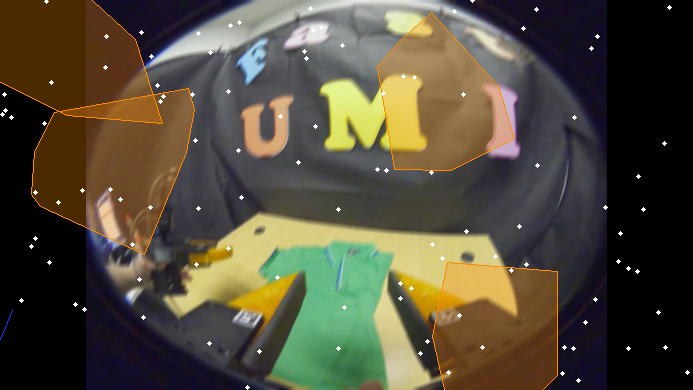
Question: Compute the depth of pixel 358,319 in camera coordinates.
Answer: 12.1 inches

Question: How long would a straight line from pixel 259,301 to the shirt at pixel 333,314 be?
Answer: 13.7 inches

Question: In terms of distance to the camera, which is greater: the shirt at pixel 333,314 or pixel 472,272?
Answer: pixel 472,272

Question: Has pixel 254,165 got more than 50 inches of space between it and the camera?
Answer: no

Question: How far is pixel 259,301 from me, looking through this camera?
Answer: 3.3 inches

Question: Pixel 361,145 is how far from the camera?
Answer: 22.6 inches

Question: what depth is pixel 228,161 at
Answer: 30.2 inches

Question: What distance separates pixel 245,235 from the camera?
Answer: 26.4 inches

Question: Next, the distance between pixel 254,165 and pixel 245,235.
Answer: 14.9 inches

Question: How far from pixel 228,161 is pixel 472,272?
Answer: 47.2 inches

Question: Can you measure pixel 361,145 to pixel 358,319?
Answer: 23.2 inches

